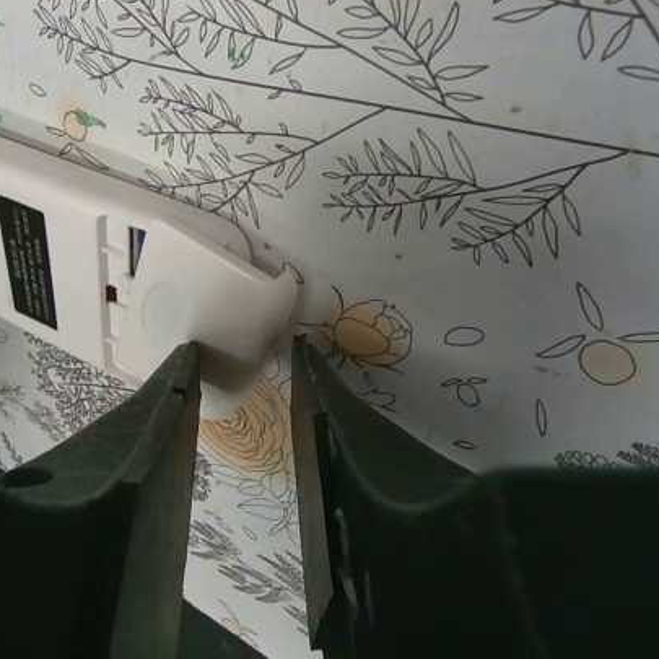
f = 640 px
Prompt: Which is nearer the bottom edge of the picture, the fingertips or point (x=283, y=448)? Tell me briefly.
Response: Point (x=283, y=448) is nearer the bottom of the picture than the fingertips.

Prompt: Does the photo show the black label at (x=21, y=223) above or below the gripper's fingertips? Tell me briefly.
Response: The black label at (x=21, y=223) appears above the gripper's fingertips in the photo.

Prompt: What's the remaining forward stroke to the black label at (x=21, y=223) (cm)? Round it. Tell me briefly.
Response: The black label at (x=21, y=223): 3 cm.

